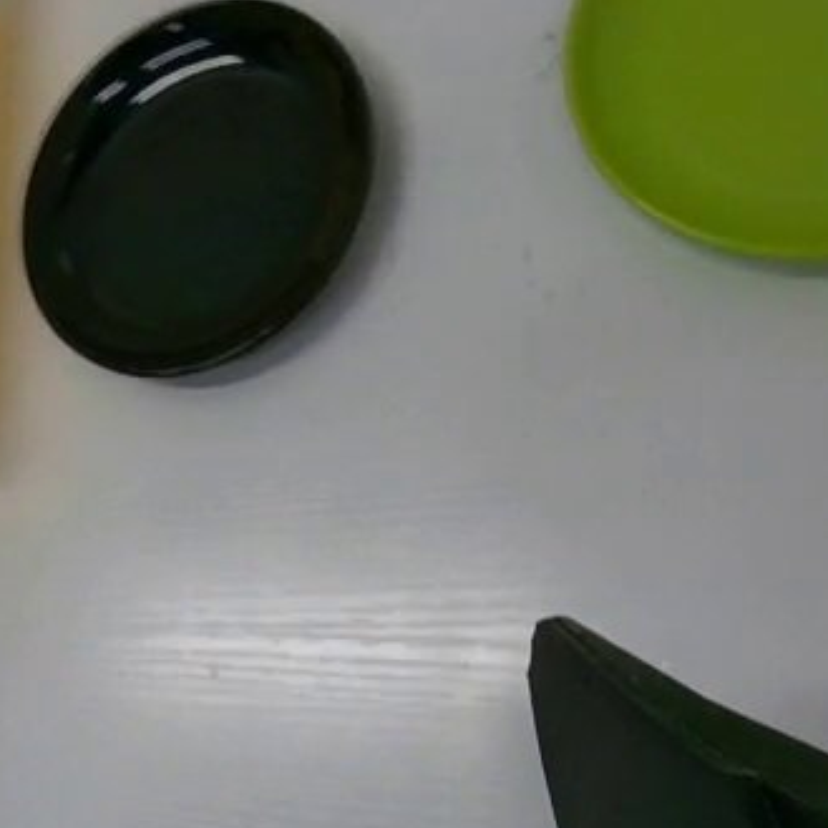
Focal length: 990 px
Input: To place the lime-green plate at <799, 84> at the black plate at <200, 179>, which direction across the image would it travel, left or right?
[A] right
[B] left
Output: [B] left
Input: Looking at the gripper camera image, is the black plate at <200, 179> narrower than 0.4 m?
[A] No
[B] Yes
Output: [B] Yes
